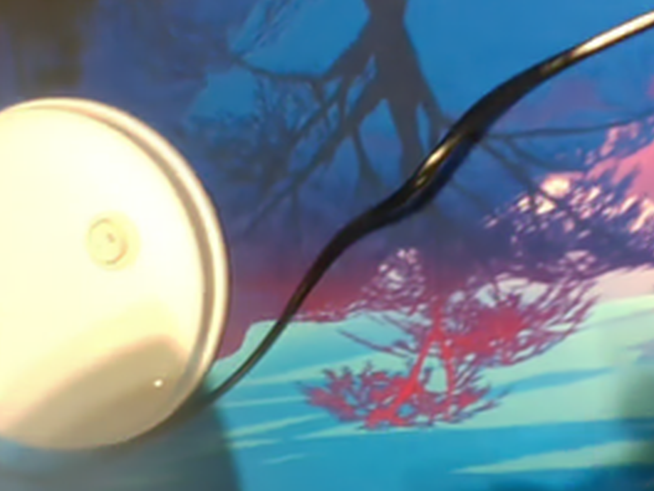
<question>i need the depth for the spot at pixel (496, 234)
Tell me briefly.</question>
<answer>Somewhere near 0.412m.</answer>
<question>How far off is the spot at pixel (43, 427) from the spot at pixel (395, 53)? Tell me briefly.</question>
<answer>approx 0.202m</answer>
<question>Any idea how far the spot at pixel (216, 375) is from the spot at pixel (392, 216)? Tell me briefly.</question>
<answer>Around 0.097m, point to point.</answer>
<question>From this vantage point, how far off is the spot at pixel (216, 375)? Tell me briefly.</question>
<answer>It's roughly 0.448m from the lens.</answer>
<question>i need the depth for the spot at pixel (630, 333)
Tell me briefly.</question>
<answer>It's about 0.404m away.</answer>
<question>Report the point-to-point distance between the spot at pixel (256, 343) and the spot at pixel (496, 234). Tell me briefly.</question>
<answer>It's about 0.103m.</answer>
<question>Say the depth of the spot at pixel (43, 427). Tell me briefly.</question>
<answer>Around 0.443m.</answer>
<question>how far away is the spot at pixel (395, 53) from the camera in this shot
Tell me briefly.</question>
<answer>About 0.414m.</answer>
